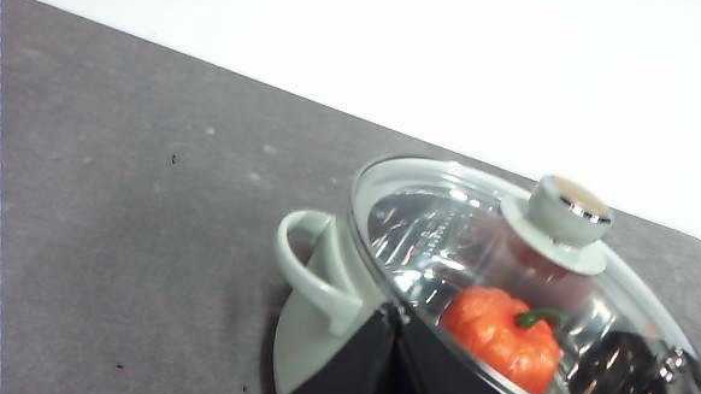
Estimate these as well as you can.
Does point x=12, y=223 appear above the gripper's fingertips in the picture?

Yes

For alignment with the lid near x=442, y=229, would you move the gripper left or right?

Right

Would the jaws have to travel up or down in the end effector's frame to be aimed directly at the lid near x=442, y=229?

Down

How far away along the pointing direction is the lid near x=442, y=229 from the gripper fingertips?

~274 mm

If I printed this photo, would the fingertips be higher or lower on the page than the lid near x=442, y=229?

Lower

